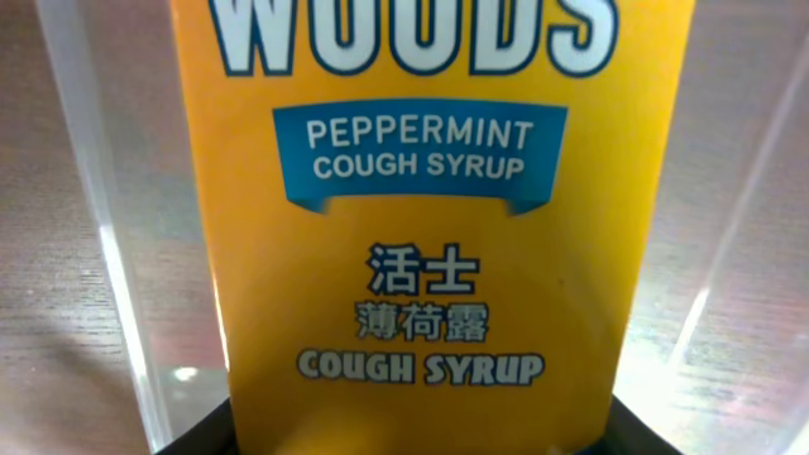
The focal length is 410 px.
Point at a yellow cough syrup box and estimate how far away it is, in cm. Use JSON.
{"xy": [430, 190], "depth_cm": 4.9}
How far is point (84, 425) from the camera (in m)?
0.240
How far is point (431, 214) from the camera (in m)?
0.050
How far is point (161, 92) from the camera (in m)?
0.160
